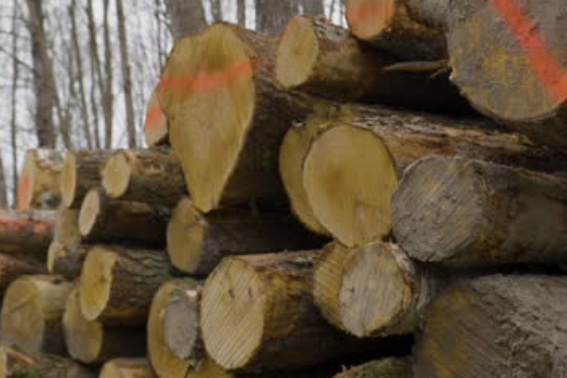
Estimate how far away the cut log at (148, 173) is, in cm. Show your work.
Edges: (100, 172), (185, 186)
Physical span ≈ 40.5 cm
Apparent span = √((185 − 100)² + (186 − 172)²) = 86 px
Focal length ≈ 730 px
Depth = focal length × physical span / apparent span = 730 × 40.5 / 86 = 343.8 cm
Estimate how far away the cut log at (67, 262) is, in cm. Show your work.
Edges: (47, 253), (82, 264)
Physical span ≈ 20.0 cm
Apparent span = √((82 − 47)² + (264 − 253)²) = 37 px
Depth = focal length × physical span / apparent span = 730 × 20.0 / 37 = 394.6 cm
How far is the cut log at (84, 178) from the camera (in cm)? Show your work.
Edges: (97, 149), (67, 207)
Physical span ≈ 35.6 cm
Apparent span = √((97 − 67)² + (207 − 149)²) = 65 px
Depth = focal length × physical span / apparent span = 730 × 35.6 / 65 = 399.8 cm
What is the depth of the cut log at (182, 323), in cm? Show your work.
Edges: (185, 285), (186, 360)
Physical span ≈ 28.3 cm
Apparent span = √((186 − 185)² + (360 − 285)²) = 75 px
Depth = focal length × physical span / apparent span = 730 × 28.3 / 75 = 275.5 cm
